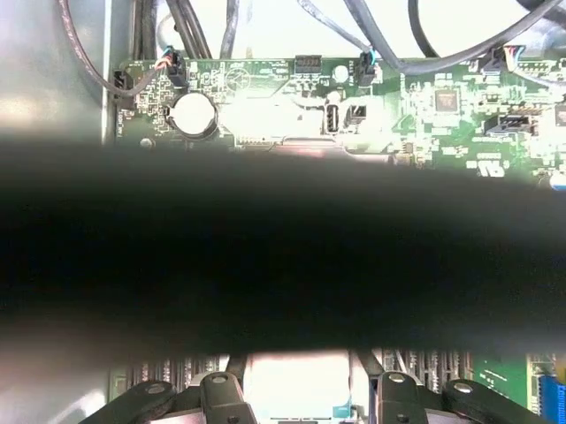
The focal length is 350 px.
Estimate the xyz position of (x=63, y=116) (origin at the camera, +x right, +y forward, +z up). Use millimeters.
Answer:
(-85, 135, 39)

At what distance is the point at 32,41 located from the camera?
118 mm

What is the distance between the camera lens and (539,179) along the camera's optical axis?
0.17 meters

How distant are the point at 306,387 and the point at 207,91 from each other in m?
0.16

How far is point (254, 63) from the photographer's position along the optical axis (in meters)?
0.17

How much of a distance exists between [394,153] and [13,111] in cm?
15.2

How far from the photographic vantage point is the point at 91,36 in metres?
0.15

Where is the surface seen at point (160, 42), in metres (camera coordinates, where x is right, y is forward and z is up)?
(-0.066, 0.191, 0.095)

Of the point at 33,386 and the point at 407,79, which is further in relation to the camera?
the point at 407,79

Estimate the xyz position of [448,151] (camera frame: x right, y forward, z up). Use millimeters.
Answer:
(81, 169, 31)

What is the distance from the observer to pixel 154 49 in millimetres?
189

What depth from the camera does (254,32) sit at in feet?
0.62

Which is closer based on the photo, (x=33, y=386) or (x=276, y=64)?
(x=33, y=386)

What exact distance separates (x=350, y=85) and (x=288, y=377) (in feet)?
0.50

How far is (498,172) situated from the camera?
16.8 centimetres

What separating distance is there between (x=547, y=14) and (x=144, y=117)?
202 mm

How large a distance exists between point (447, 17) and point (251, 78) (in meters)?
0.11

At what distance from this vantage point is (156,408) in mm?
117

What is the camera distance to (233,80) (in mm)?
173

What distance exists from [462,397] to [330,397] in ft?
0.27

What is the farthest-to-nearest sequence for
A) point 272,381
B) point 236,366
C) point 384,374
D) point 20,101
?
point 272,381 > point 236,366 > point 384,374 > point 20,101

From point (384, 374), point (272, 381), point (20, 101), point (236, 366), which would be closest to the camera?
point (20, 101)
